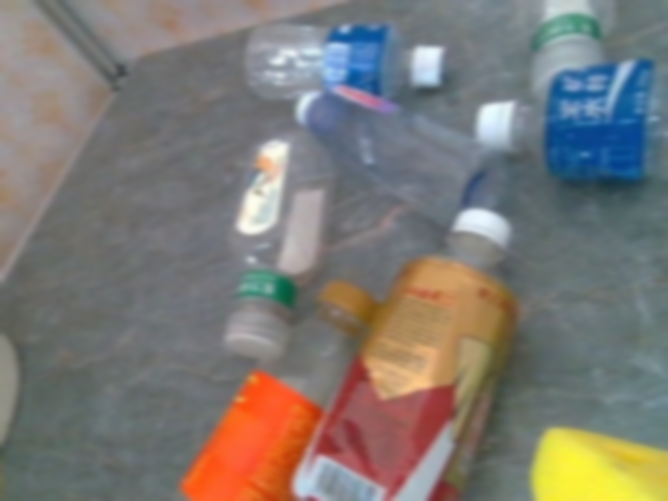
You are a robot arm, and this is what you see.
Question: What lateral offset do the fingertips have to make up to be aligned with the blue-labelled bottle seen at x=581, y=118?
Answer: 0.168 m to the right

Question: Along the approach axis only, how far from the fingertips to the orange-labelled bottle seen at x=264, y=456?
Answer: 0.134 m

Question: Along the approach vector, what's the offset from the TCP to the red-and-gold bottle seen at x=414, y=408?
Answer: 0.119 m

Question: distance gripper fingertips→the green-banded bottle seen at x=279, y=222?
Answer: 0.271 m

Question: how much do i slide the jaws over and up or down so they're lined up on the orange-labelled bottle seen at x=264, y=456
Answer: 0.000 m to the left and 0.143 m down

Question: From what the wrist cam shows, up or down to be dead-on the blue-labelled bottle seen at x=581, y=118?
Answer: up

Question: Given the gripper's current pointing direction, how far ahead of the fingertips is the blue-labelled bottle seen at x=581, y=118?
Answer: 0.215 m

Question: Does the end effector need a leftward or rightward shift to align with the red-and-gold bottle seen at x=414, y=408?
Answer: right

